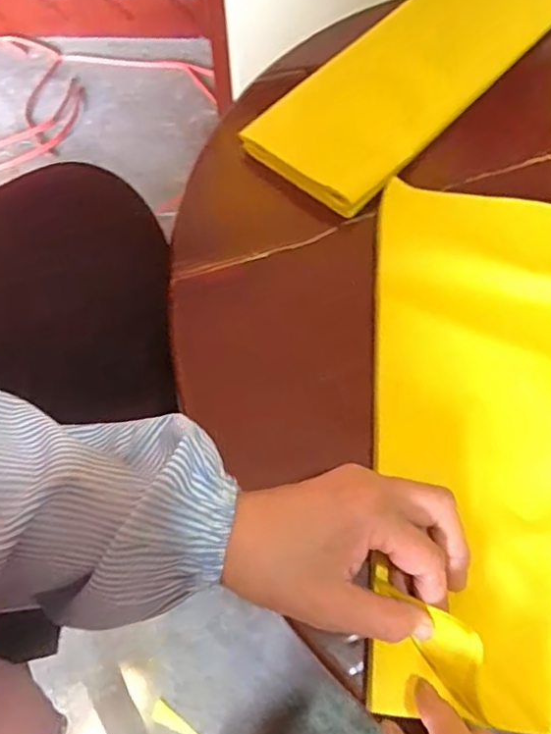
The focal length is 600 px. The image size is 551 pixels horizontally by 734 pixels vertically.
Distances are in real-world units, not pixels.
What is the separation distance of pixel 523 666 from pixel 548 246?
0.282m

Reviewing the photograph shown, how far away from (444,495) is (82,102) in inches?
48.40

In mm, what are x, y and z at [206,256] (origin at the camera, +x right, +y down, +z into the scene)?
(-52, -84, 449)

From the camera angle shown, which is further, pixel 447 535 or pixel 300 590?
pixel 447 535

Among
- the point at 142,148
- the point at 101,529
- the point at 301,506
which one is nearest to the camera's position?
the point at 101,529

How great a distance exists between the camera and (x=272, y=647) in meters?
0.793

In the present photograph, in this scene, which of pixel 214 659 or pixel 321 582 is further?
pixel 214 659

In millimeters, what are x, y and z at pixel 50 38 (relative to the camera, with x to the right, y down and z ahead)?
(-490, -716, 1276)

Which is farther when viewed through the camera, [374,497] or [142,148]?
[142,148]

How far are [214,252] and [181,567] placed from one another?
0.244 metres

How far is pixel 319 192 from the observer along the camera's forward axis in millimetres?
465

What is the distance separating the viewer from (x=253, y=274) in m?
0.446

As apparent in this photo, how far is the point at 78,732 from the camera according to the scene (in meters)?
0.749

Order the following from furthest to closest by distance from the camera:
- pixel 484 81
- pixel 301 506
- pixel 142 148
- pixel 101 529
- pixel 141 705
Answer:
pixel 142 148, pixel 141 705, pixel 484 81, pixel 301 506, pixel 101 529

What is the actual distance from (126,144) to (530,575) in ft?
3.725

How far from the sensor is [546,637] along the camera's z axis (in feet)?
1.074

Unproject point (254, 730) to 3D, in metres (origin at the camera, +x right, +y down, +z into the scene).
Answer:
(-0.026, 0.453, 0.758)

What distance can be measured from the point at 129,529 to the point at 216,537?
1.64 inches

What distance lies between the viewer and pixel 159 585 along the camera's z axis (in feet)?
0.950

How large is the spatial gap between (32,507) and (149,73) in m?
1.218

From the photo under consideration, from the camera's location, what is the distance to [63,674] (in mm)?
788

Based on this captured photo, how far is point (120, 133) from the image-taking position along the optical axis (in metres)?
1.212

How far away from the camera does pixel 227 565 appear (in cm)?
29.5
